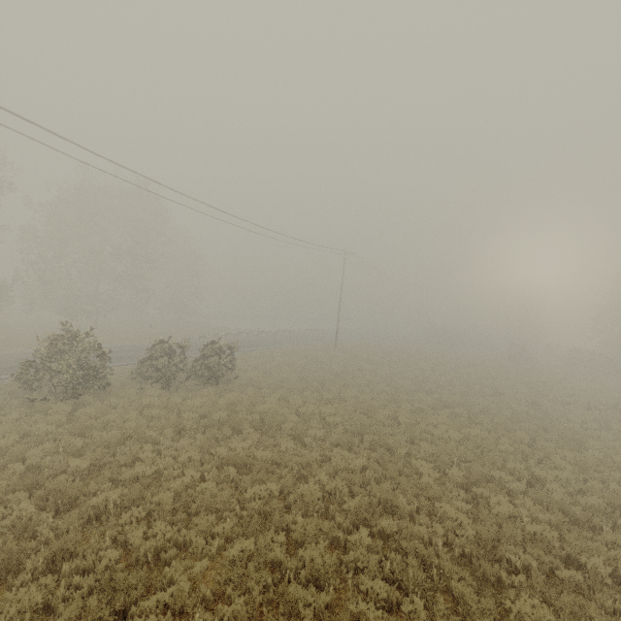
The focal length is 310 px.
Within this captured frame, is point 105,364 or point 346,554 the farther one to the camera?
point 105,364

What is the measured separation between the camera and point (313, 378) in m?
21.4

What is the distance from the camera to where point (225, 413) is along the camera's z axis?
13367 mm

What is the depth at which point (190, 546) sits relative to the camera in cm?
678

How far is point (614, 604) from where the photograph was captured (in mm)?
6270

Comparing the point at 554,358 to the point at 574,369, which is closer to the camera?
the point at 574,369

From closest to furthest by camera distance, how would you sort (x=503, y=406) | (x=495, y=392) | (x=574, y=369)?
(x=503, y=406) < (x=495, y=392) < (x=574, y=369)

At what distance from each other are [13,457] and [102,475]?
2.94m

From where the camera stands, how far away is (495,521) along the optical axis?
25.8ft

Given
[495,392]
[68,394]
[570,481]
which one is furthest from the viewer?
[495,392]

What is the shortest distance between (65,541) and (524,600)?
917cm

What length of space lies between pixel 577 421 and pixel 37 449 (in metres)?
24.3

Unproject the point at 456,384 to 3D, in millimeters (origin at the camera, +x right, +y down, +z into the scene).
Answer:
(11368, 5779, 24172)

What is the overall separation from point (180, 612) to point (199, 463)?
4.62m

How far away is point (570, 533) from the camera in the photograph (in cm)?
794

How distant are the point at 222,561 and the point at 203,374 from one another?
13.1m

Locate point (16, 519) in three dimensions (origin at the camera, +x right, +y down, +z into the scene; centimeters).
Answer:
(-634, 452, 671)

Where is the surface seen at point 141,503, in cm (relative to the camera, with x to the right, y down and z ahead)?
(-428, 487, 785)

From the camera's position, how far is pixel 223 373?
59.5 ft

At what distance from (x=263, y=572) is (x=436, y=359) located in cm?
3422

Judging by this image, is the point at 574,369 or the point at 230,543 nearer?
the point at 230,543

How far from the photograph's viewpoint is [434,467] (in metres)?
11.2
